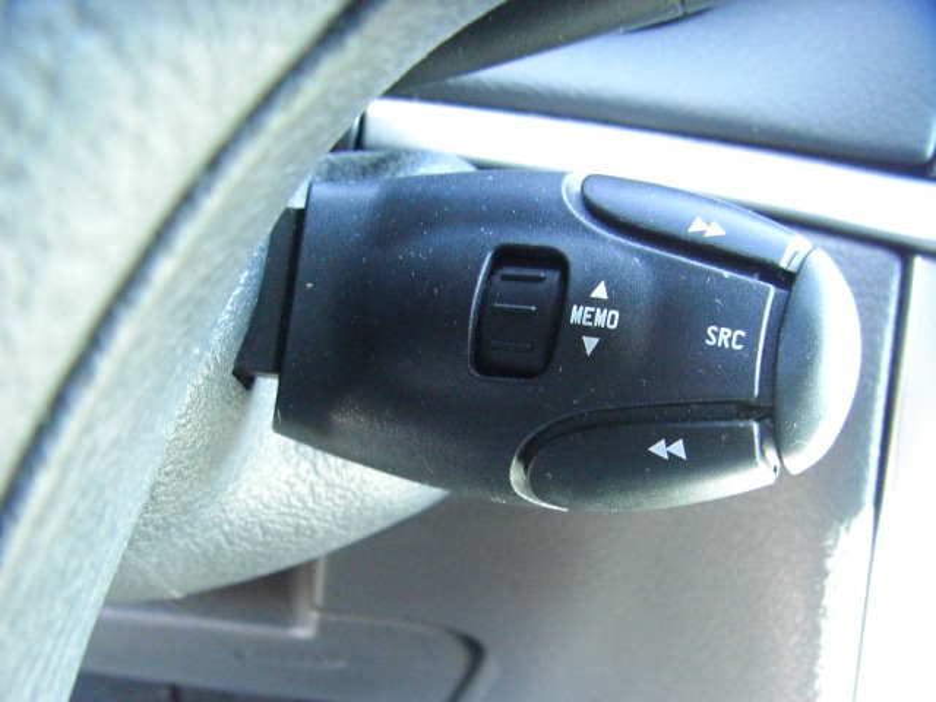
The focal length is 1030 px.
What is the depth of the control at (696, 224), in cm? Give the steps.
Endpoints: (582, 189), (811, 251)
True span ≈ 3.4 cm
Span in the image = √((811 − 582)² + (251 − 189)²) = 237 px
Depth = focal length × true span ÷ span in the image = 1030 × 3.4 ÷ 237 = 14.8 cm
